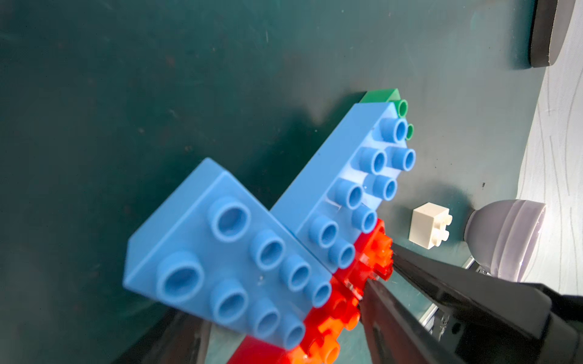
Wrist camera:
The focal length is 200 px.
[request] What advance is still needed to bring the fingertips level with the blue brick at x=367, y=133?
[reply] It's 0.9 in.
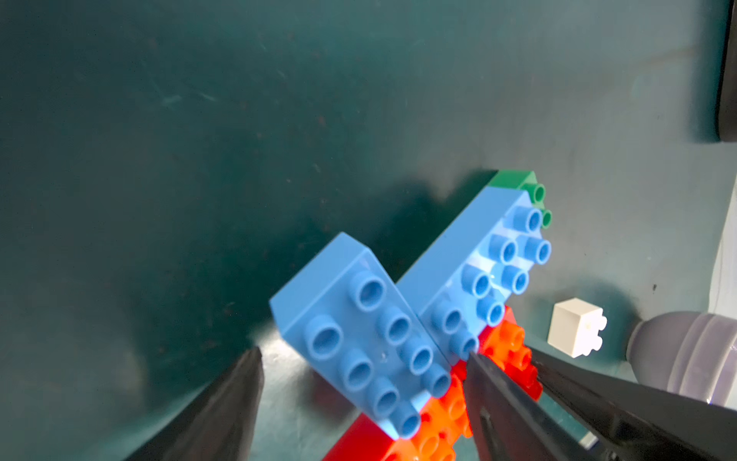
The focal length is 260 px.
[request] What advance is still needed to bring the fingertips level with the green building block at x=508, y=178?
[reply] It's 2.6 in.
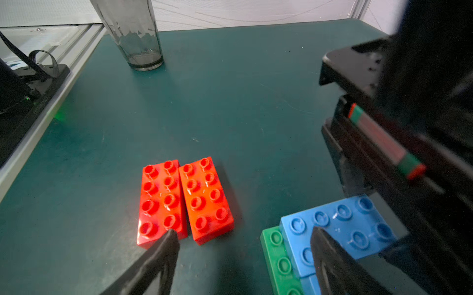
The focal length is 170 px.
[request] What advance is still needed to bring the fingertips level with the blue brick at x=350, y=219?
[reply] It's 0.9 in.
